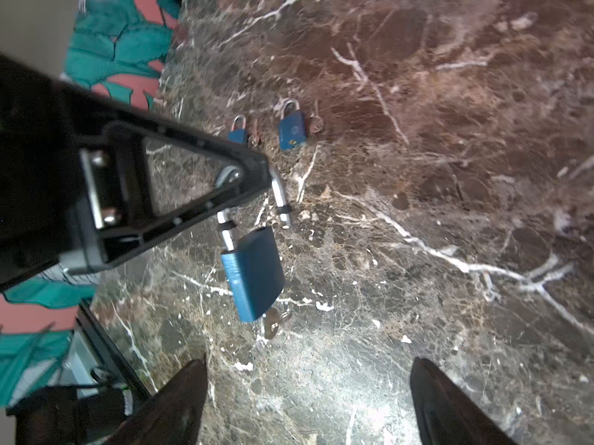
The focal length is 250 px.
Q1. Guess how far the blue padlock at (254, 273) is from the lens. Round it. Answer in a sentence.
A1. It's 14 centimeters away.

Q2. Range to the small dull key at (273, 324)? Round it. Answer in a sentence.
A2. It's about 30 centimeters away.

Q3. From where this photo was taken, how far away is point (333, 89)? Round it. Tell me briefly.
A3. 31 centimeters.

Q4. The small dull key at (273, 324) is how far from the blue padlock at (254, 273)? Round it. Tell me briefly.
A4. 18 centimeters

